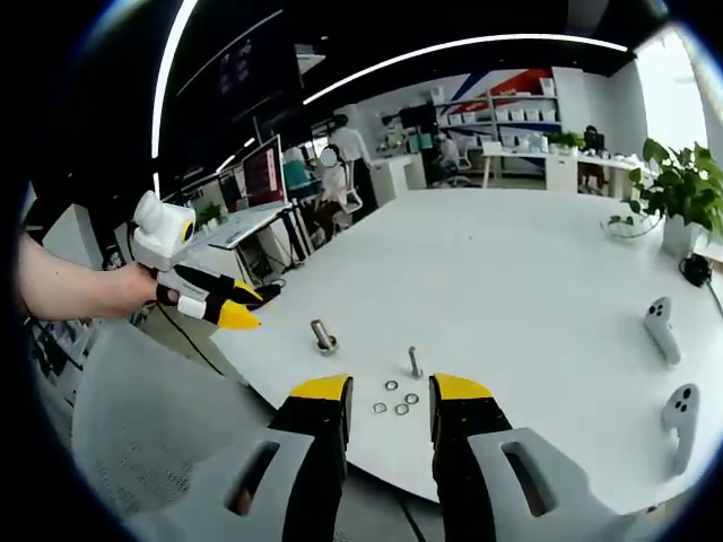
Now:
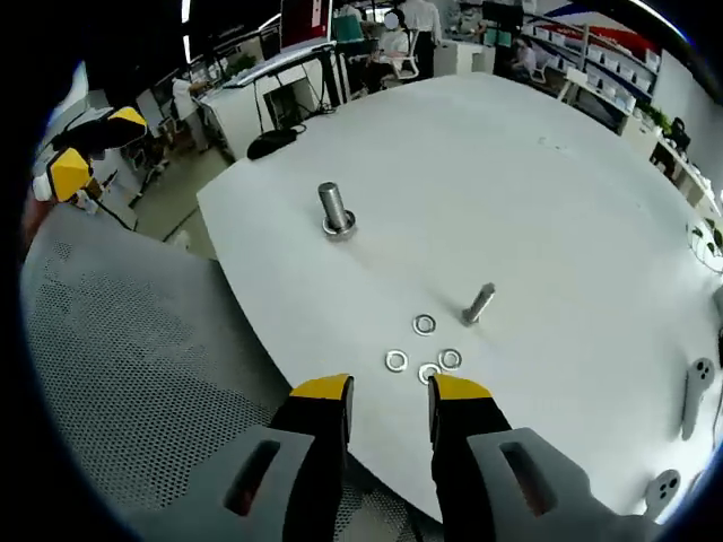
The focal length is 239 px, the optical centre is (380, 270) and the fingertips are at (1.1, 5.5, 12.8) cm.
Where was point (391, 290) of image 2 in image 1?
[368, 373]
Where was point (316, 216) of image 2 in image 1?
[311, 343]
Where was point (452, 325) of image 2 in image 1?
[408, 382]
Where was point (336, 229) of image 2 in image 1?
[326, 348]
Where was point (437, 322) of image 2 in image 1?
[398, 382]
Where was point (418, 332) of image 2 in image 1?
[388, 390]
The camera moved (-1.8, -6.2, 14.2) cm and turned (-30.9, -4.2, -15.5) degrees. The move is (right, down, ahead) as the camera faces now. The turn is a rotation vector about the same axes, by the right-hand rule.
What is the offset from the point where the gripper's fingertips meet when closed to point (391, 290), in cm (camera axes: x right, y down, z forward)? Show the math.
Match in image 1: (368, 373)
Lens distortion: too large to triangulate
Depth by eye ≈ 22.0 cm
Right of the camera = (x - centre x) · depth / focal length = (391 - 380) · 22.0 / 239 = 1.0 cm
Down from the camera = (y - centre y) · depth / focal length = (290 - 270) · 22.0 / 239 = 1.8 cm
From the fingertips = (right, down, depth) - fingertips = (1.0, 1.8, 22.0) - (1.1, 5.5, 12.8) = (-0.1, -3.7, 9.2) cm
Between the fingers? no
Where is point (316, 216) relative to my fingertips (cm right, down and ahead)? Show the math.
Match in image 1: (311, 343)
Lens distortion: too large to triangulate
Depth by eye ≈ 28.2 cm
Right of the camera ≈ -7.8 cm
Down from the camera ≈ -6.8 cm
From the fingertips = (right, down, depth) - fingertips = (-7.8, -6.8, 28.2) - (1.1, 5.5, 12.8) = (-8.9, -12.3, 15.4) cm
Between the fingers? no
